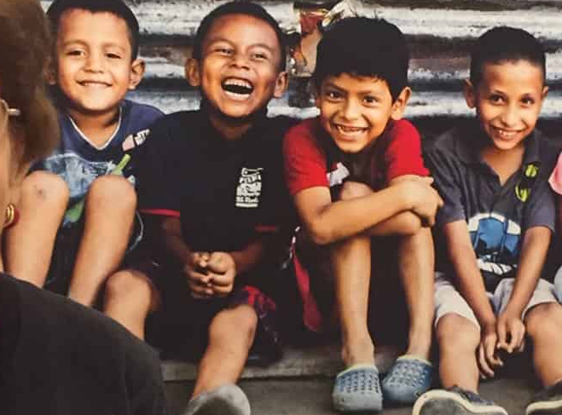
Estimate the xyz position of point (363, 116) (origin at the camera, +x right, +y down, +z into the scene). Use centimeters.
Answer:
(20, -22, 292)

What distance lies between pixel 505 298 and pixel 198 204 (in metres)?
0.84

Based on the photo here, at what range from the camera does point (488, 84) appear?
9.82 feet

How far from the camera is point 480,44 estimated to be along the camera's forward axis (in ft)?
9.77

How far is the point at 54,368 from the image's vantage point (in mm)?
1163

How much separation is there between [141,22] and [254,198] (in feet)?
1.60

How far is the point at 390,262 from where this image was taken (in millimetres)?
2942

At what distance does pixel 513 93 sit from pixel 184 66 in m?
0.84

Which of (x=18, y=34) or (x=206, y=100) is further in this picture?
(x=206, y=100)

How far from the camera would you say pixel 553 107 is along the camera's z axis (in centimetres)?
305

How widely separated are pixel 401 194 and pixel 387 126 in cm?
17

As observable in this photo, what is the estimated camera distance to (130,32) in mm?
2773

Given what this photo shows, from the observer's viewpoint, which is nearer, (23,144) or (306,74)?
(23,144)

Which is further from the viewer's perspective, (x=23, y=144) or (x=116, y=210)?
(x=116, y=210)

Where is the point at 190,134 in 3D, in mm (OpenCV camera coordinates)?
(-214, -173, 2824)

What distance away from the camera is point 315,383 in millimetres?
2893

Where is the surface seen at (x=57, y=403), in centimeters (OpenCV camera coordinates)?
(-22, 19, 114)

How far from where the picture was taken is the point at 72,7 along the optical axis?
273cm

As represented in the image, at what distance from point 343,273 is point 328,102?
1.39ft

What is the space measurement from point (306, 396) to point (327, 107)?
71 centimetres

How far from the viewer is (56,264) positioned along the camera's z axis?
2742 mm
